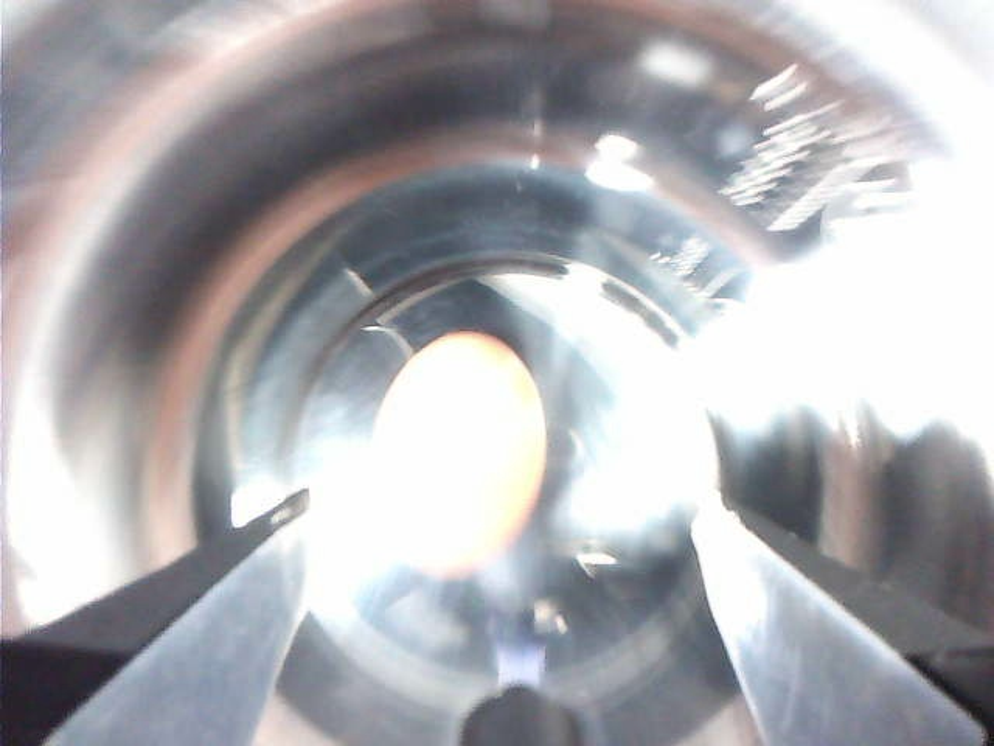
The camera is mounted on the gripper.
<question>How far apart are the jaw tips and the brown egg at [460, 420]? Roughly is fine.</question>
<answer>3 centimetres</answer>
